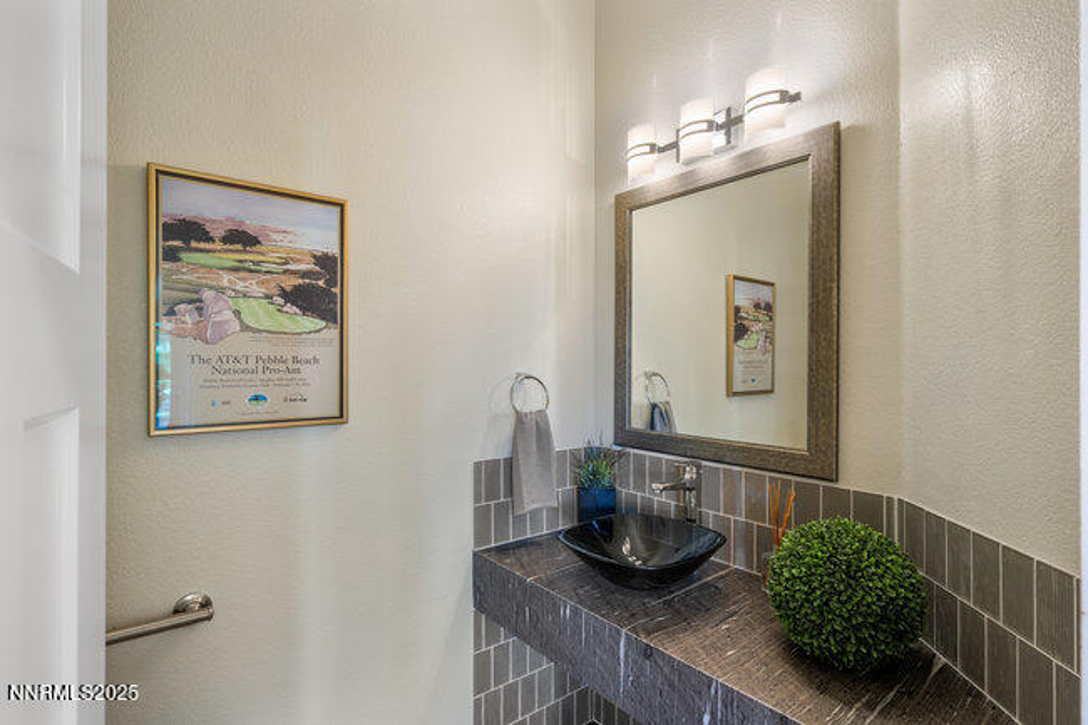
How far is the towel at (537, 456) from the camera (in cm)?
186.1
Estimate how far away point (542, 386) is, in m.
1.821
